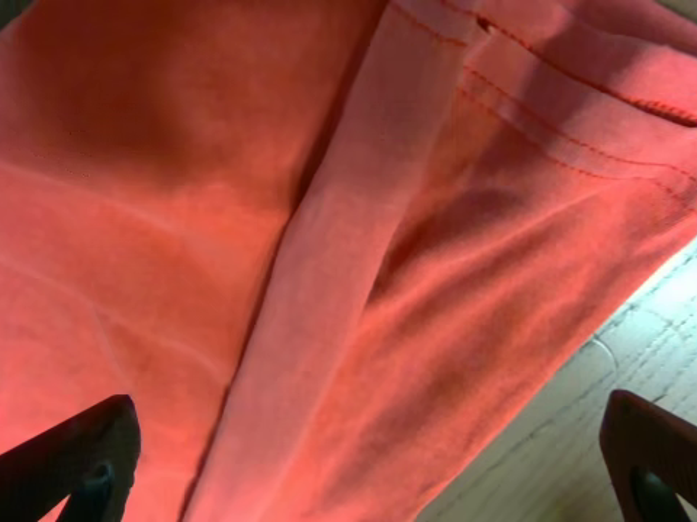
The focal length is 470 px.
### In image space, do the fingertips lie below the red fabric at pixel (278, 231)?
yes

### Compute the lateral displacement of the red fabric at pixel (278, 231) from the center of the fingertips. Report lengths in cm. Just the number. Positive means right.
-3.1

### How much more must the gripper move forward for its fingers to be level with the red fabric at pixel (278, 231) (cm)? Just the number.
8.1

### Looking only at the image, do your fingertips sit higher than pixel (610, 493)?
yes

